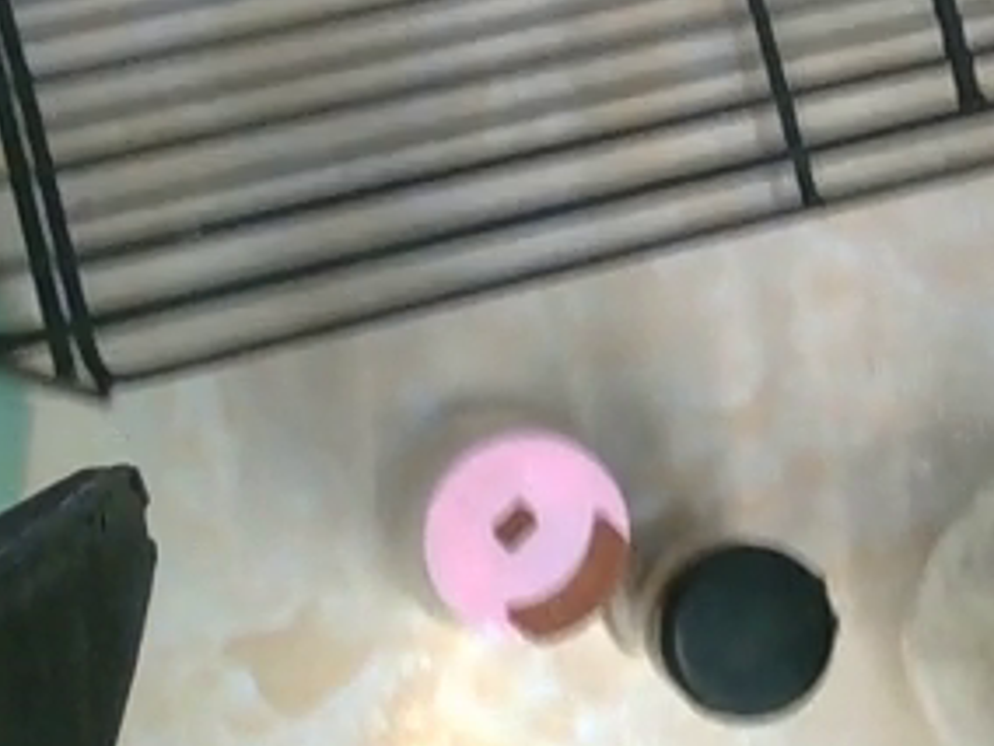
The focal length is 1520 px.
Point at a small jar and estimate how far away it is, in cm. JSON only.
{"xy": [726, 611], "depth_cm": 34.3}
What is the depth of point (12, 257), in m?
0.424
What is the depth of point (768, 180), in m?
0.460
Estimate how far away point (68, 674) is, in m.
0.127
